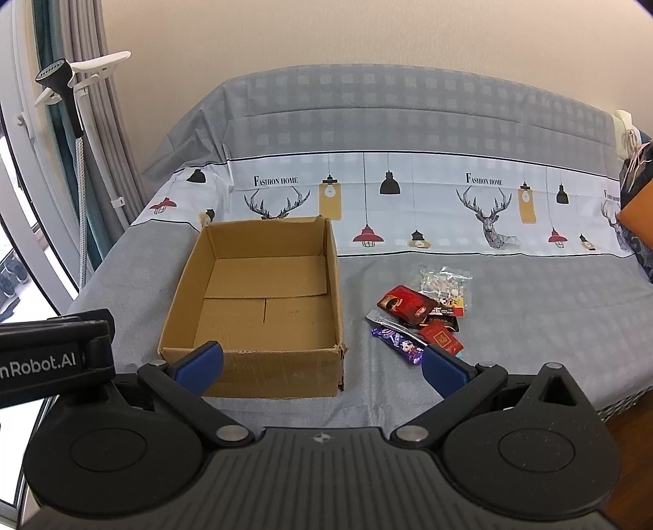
Estimate the distance that separates the point at (252, 329) and the point at (515, 290). [meters] Round it. 0.62 meters.
What's the depth of the beige wall located at (326, 32) in this frame? [meters] Round it. 0.72 meters.
Where in the image can you see a sofa? (408, 122)
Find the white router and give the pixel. Not in this picture.
What is the depth value of the grey printed cover located at (509, 294)? [meters] Round it. 0.63 meters.
camera to the point at (275, 312) distance pls
[meters] Round it. 0.60 meters.
